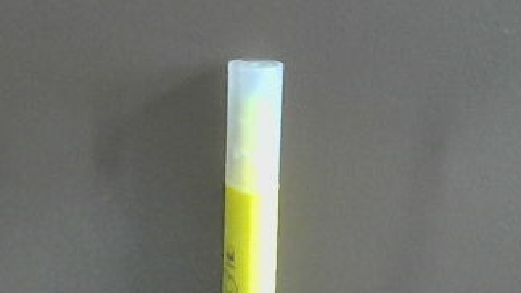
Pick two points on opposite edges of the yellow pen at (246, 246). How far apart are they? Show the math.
Real size ~ 1.5 cm
Edges: (224, 246), (275, 248)
Apparent size = sqrt((275 - 224)**2 + (248 - 246)**2) = 51 px
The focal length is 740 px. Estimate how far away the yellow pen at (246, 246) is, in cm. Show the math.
Depth = focal length * real size / apparent size = 740 * 1.5 / 51 = 21.8 cm
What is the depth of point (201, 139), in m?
0.219
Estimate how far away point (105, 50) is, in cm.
21.4
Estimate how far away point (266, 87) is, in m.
0.211
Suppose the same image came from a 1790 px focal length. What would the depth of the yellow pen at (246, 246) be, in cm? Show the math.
Depth = focal length * real size / apparent size = 1790 * 1.5 / 51 = 52.6 cm
